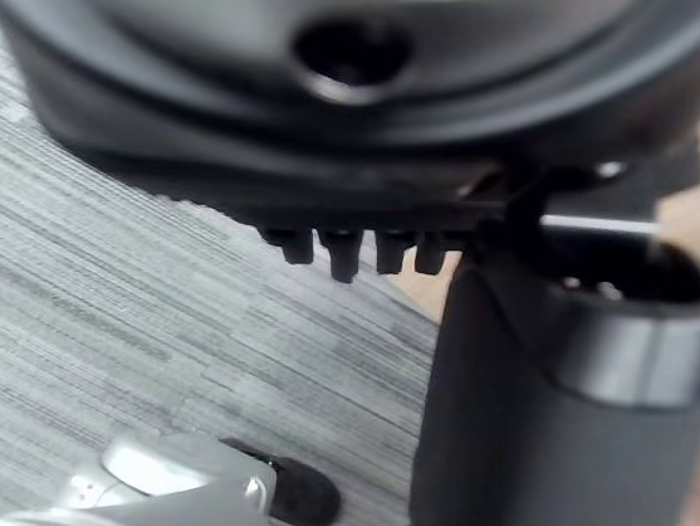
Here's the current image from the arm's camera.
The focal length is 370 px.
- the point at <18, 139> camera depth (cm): 57.3
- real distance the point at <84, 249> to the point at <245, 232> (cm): 20.8
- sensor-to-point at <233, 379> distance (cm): 50.5
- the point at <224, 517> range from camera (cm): 20.5
